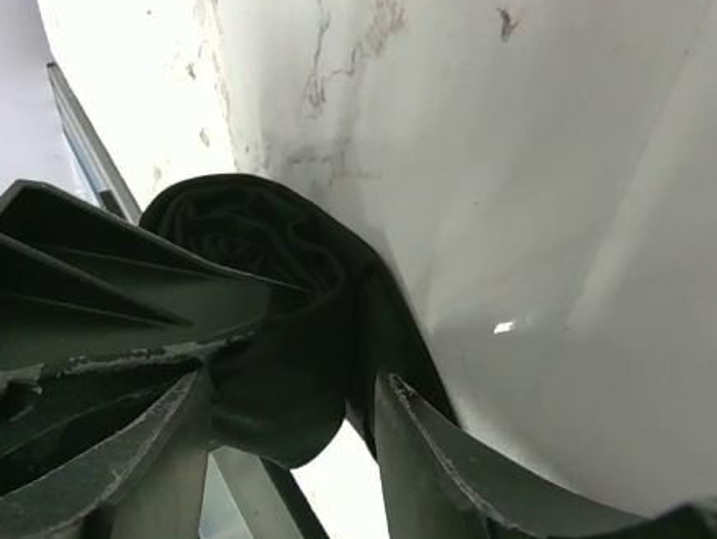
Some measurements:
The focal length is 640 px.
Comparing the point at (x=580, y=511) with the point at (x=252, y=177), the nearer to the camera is the point at (x=580, y=511).
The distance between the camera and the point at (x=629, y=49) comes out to 81mm.
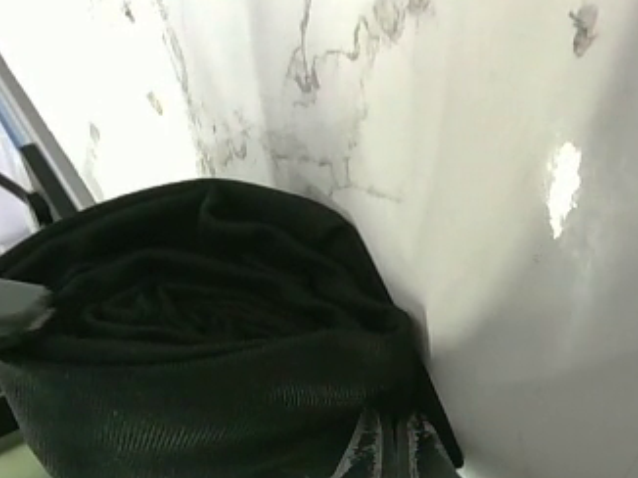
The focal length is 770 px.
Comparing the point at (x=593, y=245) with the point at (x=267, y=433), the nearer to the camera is the point at (x=593, y=245).
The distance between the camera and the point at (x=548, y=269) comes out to 94mm.
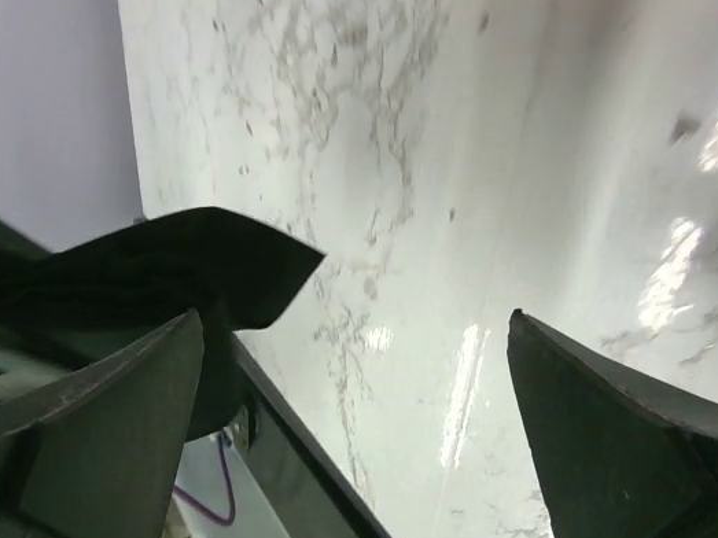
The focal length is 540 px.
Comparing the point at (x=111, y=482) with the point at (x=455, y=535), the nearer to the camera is the point at (x=111, y=482).
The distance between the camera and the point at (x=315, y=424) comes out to 419mm.
